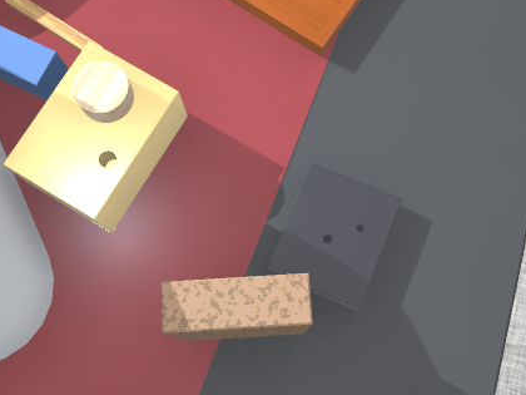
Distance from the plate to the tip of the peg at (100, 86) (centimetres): 1.6 cm
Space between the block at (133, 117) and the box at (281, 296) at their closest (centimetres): 6.1 cm
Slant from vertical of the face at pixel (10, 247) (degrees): 0 degrees
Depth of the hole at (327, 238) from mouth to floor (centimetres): 0.5 cm
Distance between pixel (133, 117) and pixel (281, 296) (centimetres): 14.5 cm
